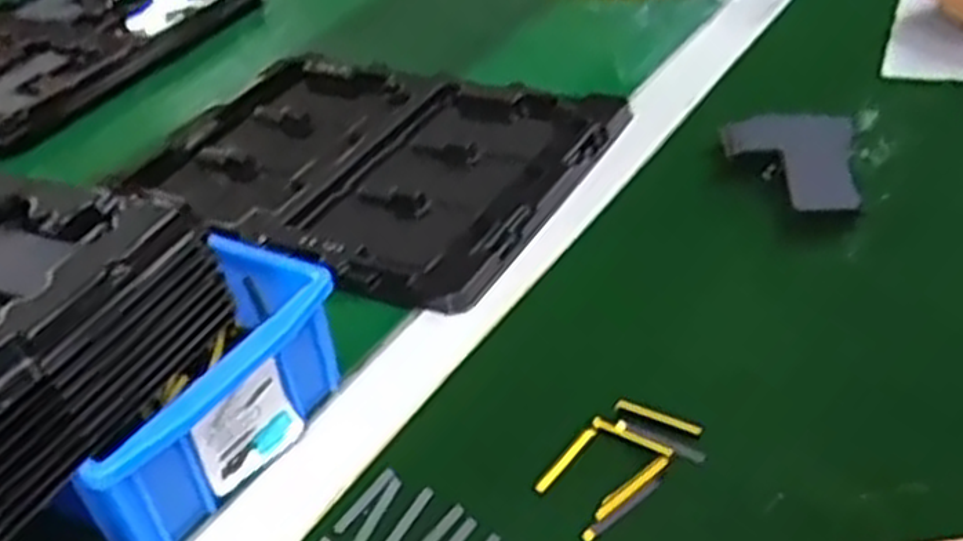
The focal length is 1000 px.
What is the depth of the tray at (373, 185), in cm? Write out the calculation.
Edge pixels: (121, 185), (629, 113)
Actual size ≈ 31.8 cm
Size in pixels = √((629 − 121)² + (185 − 113)²) = 513 px
Distance = focal length × actual size / size in pixels = 1000 × 31.8 / 513 = 62.0 cm
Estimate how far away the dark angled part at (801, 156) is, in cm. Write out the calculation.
Edge pixels: (719, 135), (853, 135)
Actual size ≈ 7.6 cm
Size in pixels = 853 − 719 = 134 px
Distance = focal length × actual size / size in pixels = 1000 × 7.6 / 134 = 56.7 cm
